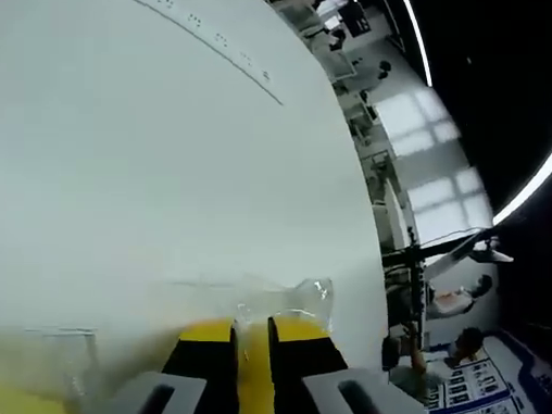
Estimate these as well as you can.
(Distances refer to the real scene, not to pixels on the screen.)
How far apart, point to point, are the point at 216,326 and the point at 200,322? A rough figure will do. about 24 millimetres
What's the depth of the point at 374,157 in this frame? A rough figure will do. about 4453 millimetres
At what distance from the camera does the point at 200,322 appear? A rough figure will do. about 111 millimetres
Give the depth of the point at 102,202 relative to the camera. A rough figure will do. about 85 millimetres
Which has the lower depth value, the point at 271,272 or the point at 397,100? the point at 271,272
Tell me which of the point at 216,326 and the point at 168,58 sits nearer to the lens. the point at 216,326
